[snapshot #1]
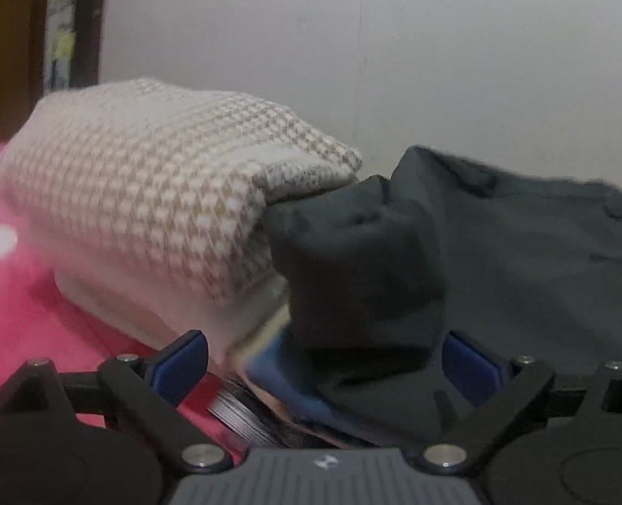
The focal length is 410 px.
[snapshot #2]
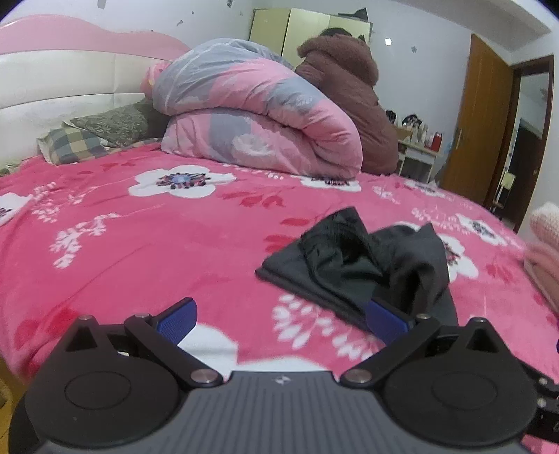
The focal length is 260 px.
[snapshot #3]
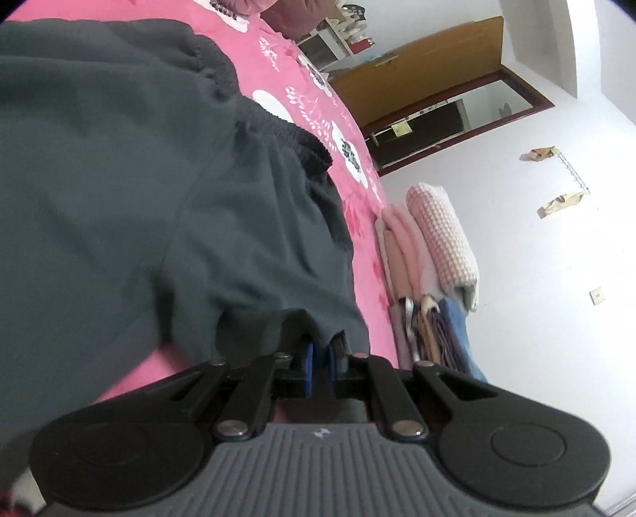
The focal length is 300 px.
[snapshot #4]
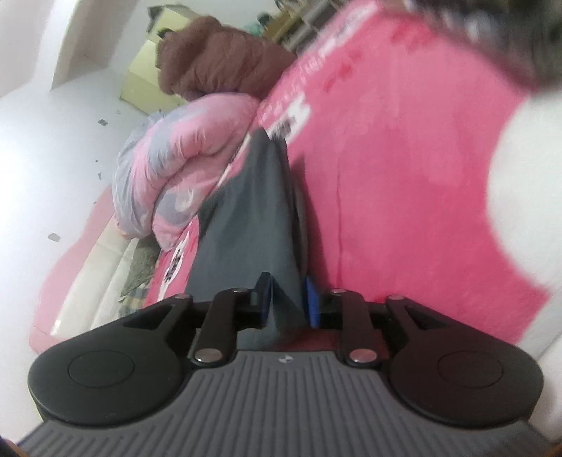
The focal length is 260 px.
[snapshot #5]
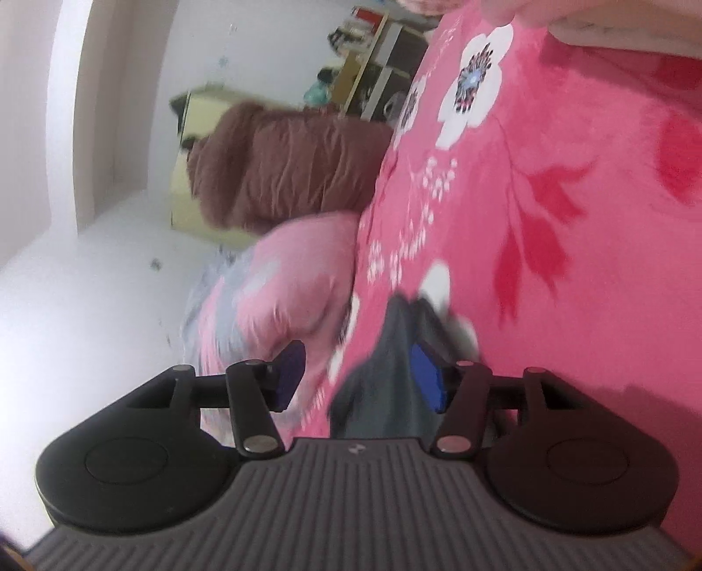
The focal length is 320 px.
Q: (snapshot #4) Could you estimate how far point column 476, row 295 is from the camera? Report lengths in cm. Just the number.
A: 8.1
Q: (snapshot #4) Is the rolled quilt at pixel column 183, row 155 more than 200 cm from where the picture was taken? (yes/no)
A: no
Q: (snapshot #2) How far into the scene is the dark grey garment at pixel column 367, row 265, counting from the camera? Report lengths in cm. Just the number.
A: 34.4
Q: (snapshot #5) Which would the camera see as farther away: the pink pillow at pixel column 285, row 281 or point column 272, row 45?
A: point column 272, row 45
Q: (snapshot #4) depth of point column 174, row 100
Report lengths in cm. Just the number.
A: 219.7
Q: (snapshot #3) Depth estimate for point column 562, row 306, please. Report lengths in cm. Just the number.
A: 115.2
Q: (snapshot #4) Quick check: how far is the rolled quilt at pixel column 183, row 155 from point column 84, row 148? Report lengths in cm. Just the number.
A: 147.1
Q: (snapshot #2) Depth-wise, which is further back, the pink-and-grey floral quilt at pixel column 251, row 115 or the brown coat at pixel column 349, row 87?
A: brown coat
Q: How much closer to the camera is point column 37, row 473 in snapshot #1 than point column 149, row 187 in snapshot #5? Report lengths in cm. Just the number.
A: 249.6
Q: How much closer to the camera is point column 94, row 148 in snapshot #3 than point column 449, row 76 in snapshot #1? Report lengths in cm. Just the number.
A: 88.2
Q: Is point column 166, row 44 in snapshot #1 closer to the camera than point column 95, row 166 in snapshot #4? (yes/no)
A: yes
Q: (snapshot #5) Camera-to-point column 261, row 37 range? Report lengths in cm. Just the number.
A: 189.3
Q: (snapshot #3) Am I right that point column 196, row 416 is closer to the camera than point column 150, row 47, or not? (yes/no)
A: yes
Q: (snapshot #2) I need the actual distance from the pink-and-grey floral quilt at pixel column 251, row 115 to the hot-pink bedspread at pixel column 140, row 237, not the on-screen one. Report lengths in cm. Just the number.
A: 57.5
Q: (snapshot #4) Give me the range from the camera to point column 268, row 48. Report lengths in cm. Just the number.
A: 108.2
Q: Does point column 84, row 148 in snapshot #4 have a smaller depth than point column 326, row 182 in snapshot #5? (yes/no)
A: no
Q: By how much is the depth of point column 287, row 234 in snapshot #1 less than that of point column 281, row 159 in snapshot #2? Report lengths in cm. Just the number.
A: 62.0
